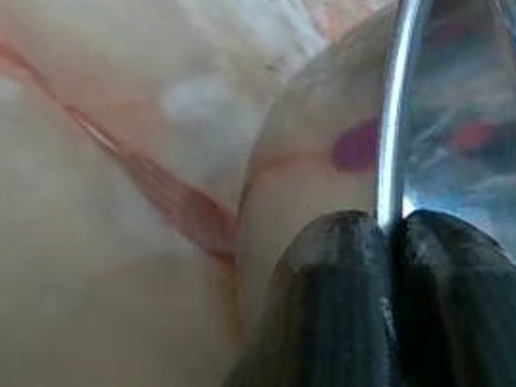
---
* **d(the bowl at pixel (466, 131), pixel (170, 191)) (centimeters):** 8
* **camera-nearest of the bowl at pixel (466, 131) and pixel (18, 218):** pixel (18, 218)
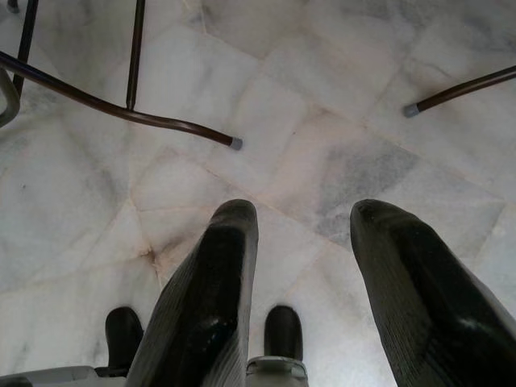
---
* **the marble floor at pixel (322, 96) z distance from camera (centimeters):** 75
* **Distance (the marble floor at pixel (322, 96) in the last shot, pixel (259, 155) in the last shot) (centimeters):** 20
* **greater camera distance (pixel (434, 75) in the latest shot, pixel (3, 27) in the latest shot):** pixel (3, 27) in the latest shot
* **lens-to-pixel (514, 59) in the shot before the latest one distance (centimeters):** 19
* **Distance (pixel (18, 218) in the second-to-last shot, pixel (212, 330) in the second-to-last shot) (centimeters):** 5
